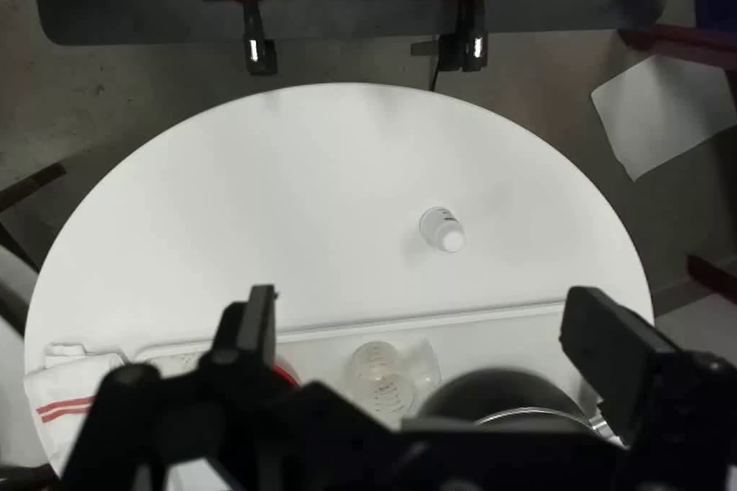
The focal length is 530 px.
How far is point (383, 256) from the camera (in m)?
0.692
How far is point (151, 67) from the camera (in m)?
1.353
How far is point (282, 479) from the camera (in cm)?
9.8
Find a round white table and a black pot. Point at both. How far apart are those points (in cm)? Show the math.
Round white table: at (288, 202), depth ~ 66.4 cm
Black pot: at (496, 395), depth ~ 70.5 cm
Difference across the image ~ 37.7 cm
Depth difference = 70.5 - 66.4 = 4.1 cm
Total distance = sqrt(difference across the image**2 + depth difference**2) = sqrt(37.7**2 + 4.1**2) = 37.9 cm
